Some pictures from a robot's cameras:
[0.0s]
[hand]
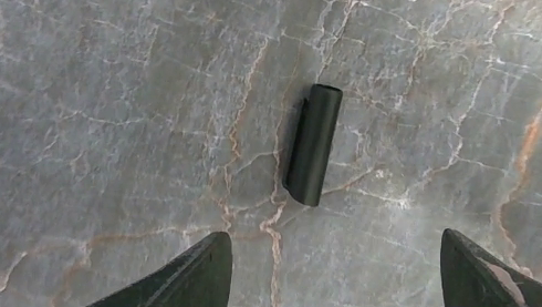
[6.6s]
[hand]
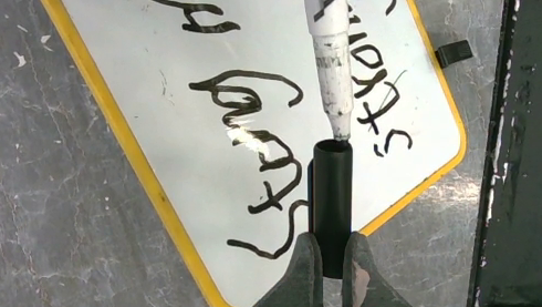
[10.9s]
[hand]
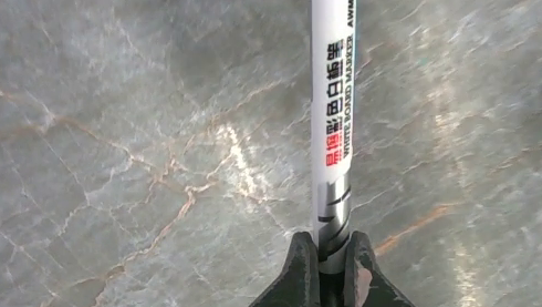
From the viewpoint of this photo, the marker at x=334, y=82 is 107 mm away.
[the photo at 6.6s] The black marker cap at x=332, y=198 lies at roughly 129 mm from the camera.
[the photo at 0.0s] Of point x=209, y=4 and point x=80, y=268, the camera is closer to point x=209, y=4.
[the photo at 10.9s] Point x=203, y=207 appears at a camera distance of 240 mm.
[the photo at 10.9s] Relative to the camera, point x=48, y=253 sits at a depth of 244 mm.
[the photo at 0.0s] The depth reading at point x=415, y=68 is 166 mm.
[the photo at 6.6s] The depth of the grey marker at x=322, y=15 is 110 mm.
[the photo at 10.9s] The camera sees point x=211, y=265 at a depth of 252 mm.
